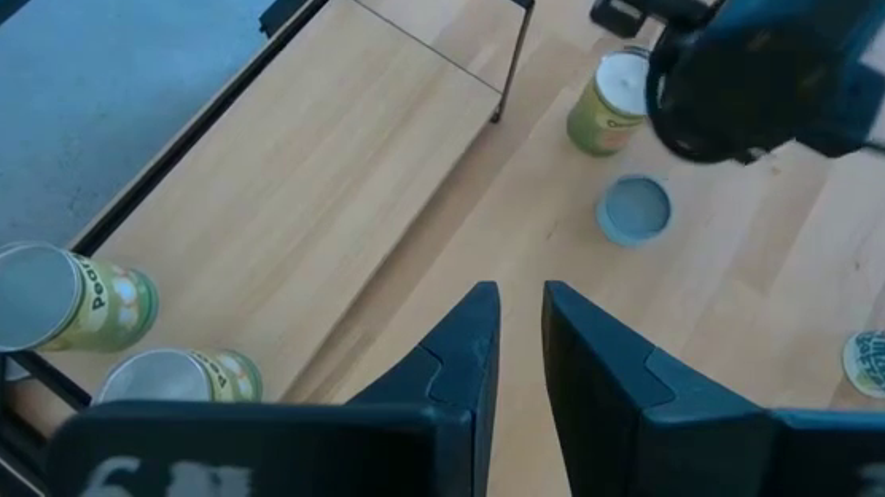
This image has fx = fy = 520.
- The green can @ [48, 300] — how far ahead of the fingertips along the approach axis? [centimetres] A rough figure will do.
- 18 cm
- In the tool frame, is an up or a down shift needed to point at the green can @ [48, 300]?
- down
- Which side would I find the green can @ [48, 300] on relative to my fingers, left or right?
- left
